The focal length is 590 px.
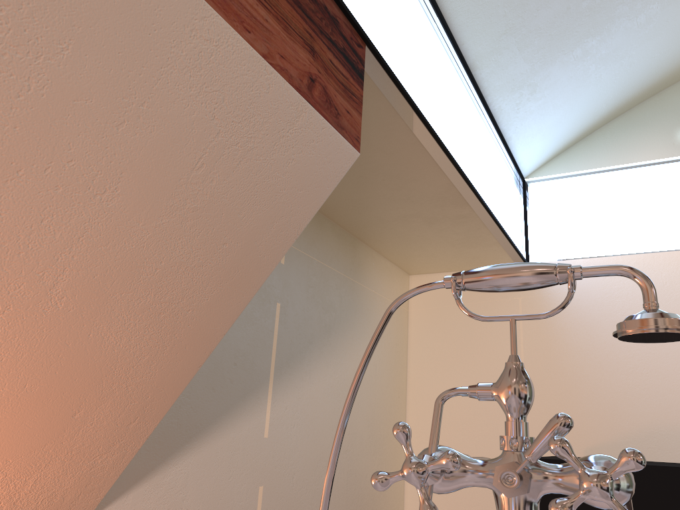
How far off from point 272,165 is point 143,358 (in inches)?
22.3

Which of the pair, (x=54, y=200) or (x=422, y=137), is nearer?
(x=54, y=200)

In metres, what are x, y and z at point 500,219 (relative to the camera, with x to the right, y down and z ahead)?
(0.91, -0.34, 3.34)

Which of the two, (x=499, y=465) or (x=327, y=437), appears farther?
(x=327, y=437)

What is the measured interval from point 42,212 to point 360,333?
7.87 feet

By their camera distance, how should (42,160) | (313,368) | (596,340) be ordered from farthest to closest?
(596,340) > (313,368) > (42,160)

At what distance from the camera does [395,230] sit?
3221 millimetres

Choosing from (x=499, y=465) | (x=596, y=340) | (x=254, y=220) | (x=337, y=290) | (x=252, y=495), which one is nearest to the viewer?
(x=499, y=465)

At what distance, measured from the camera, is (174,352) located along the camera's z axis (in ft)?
4.94

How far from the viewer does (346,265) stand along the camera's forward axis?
10.7 feet

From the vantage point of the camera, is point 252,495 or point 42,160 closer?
point 42,160

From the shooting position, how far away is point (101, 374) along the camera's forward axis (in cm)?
137

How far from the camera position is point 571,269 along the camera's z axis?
604 mm

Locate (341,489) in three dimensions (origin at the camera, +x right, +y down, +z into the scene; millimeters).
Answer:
(8, 1075, 2995)

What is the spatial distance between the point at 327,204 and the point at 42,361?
1.85 m

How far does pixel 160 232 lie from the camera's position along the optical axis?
126cm

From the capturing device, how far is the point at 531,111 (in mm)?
3342

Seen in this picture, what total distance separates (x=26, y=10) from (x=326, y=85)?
0.73m

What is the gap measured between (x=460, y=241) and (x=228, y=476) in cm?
185

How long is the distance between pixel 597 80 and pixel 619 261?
1062 millimetres

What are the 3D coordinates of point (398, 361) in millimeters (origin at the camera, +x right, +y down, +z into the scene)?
(373, 534, 3782)

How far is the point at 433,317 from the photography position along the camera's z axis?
155 inches

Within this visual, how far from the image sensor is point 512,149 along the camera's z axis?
3580mm
